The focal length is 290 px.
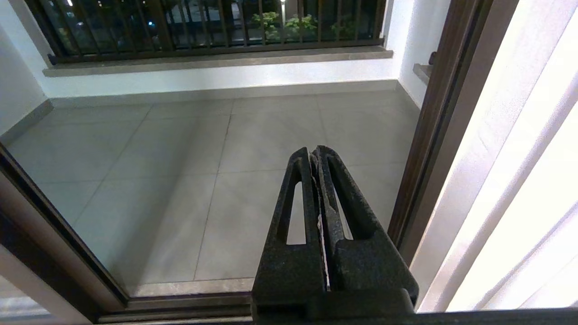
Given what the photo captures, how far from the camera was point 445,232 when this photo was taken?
46.4 centimetres

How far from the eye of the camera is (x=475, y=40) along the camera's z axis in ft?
1.128

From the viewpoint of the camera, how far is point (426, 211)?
0.505 metres

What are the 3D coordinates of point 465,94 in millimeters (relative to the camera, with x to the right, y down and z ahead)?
(232, -93, 372)

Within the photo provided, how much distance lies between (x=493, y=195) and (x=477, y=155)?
0.182 ft

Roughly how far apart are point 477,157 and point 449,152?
0.043 metres

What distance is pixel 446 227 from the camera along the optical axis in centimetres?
46.2

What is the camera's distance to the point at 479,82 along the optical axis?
0.349 m

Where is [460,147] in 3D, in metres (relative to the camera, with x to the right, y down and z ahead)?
(0.243, -0.025, 0.401)

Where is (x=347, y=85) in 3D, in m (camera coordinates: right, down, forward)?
(0.438, -0.582, 2.111)

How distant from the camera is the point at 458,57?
376 mm

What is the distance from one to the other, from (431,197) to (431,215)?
36mm

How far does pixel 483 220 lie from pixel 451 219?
0.152ft

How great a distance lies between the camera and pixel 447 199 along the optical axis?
448 millimetres

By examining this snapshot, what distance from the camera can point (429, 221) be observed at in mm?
505

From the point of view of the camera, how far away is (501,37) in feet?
1.037
